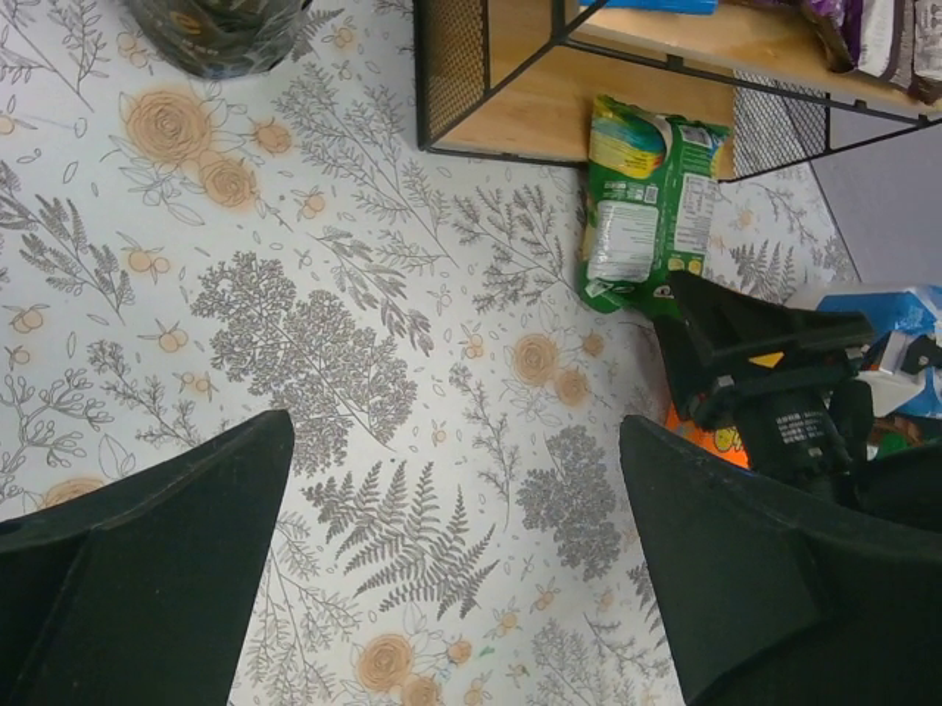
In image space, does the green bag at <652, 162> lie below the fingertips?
No.
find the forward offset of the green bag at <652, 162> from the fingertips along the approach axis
About 30.3 cm.
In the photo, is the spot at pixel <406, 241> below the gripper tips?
No.
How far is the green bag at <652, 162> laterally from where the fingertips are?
Right by 14.3 cm.
